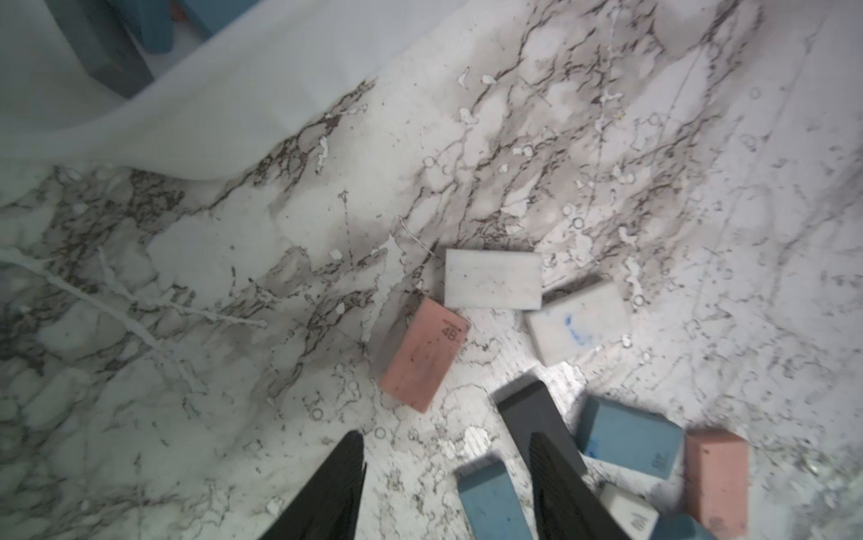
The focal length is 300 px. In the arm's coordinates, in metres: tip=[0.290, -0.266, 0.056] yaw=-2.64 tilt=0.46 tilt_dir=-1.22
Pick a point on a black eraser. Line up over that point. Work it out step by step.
Black eraser: pixel (532, 416)
Where the gripper would land: (434, 396)
Gap right in the image ≈ 0.043 m
Gap up in the image ≈ -0.010 m
Image right, in the arm's axes = (cos(yaw), sin(yaw)) = (cos(-2.64), sin(-2.64)) = (-0.877, -0.481)
Image up, in the arm's axes = (-sin(yaw), cos(yaw)) = (0.481, -0.877)
Move = gap right * image right + gap up * image up = 0.043 * (-0.877, -0.481) + (-0.010) * (0.481, -0.877) = (-0.043, -0.012) m
New position = tip + move = (0.290, -0.266) + (-0.043, -0.012) = (0.247, -0.278) m
Distance to move = sqrt((-0.043)^2 + (-0.012)^2) = 0.045 m
Lined up before the move (within 0.02 m)? 0.045 >= 0.02, so no
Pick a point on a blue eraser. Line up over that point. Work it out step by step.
Blue eraser: pixel (491, 500)
Where the gripper would land: (434, 396)
Gap right in the image ≈ 0.024 m
Gap up in the image ≈ -0.045 m
Image right, in the arm's axes = (cos(yaw), sin(yaw)) = (cos(-2.64), sin(-2.64)) = (-0.877, -0.481)
Image up, in the arm's axes = (-sin(yaw), cos(yaw)) = (0.481, -0.877)
Move = gap right * image right + gap up * image up = 0.024 * (-0.877, -0.481) + (-0.045) * (0.481, -0.877) = (-0.043, 0.028) m
New position = tip + move = (0.290, -0.266) + (-0.043, 0.028) = (0.247, -0.238) m
Distance to move = sqrt((-0.043)^2 + 0.028^2) = 0.051 m
Lined up before the move (within 0.02 m)? 0.051 >= 0.02, so no
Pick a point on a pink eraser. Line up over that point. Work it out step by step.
Pink eraser: pixel (423, 355)
Where the gripper would land: (434, 396)
Gap right in the image ≈ -0.006 m
Gap up in the image ≈ 0.017 m
Image right, in the arm's axes = (cos(yaw), sin(yaw)) = (cos(-2.64), sin(-2.64)) = (-0.877, -0.481)
Image up, in the arm's axes = (-sin(yaw), cos(yaw)) = (0.481, -0.877)
Move = gap right * image right + gap up * image up = -0.006 * (-0.877, -0.481) + 0.017 * (0.481, -0.877) = (0.013, -0.012) m
New position = tip + move = (0.290, -0.266) + (0.013, -0.012) = (0.303, -0.278) m
Distance to move = sqrt(0.013^2 + (-0.012)^2) = 0.018 m
Lined up before the move (within 0.02 m)? 0.018 < 0.02, so yes
